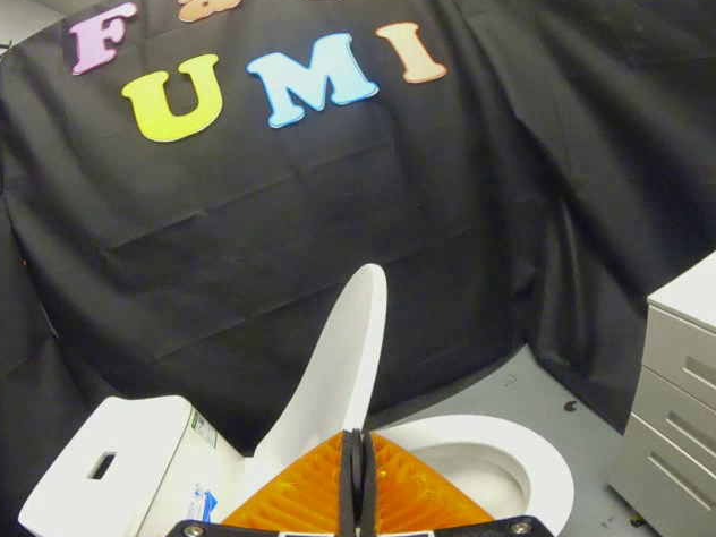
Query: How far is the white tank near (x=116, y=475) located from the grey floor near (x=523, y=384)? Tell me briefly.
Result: Straight line: 107 cm.
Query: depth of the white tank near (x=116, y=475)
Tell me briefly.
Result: Somewhere near 29 cm.
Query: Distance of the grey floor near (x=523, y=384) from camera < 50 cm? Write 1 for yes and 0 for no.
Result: 0
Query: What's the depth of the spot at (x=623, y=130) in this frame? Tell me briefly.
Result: Approximately 74 cm.
